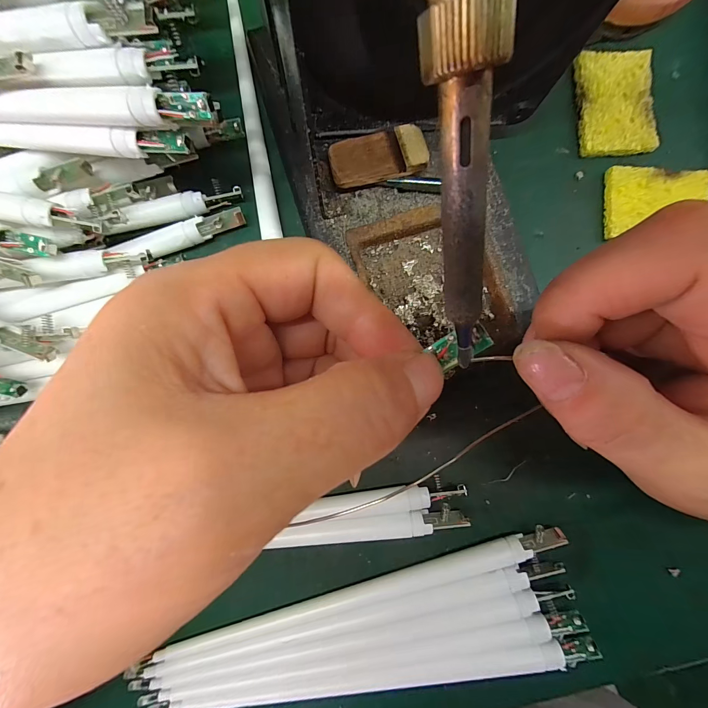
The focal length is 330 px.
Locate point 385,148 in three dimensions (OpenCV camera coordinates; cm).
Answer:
(1.5, -9.9, 15.8)

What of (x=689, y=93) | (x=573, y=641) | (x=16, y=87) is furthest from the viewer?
(x=689, y=93)

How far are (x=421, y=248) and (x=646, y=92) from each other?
0.498 ft

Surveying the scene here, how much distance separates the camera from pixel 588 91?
17.7 centimetres

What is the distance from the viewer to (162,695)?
0.489 ft

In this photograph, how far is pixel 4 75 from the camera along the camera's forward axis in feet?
0.378

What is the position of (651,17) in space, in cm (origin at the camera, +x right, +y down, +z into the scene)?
(15.9, -17.9, 17.5)

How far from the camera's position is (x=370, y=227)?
0.160 m

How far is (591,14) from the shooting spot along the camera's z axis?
0.400 ft

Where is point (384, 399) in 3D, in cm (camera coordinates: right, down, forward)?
(0.6, 0.9, 6.1)

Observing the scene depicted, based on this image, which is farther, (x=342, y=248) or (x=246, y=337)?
(x=342, y=248)

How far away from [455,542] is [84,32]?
0.256 metres

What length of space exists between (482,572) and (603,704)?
0.498ft

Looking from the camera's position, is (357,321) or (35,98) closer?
(357,321)

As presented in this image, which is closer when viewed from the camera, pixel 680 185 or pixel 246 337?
pixel 246 337

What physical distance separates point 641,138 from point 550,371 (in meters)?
0.187

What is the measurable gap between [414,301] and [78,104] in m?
0.154

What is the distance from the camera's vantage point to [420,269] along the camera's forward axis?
0.170m

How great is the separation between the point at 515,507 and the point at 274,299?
16.1cm

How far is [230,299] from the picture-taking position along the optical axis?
75mm

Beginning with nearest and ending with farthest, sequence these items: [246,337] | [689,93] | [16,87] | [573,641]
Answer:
[246,337], [16,87], [573,641], [689,93]

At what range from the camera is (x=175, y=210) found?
0.159 m

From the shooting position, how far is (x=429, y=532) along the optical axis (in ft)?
0.503
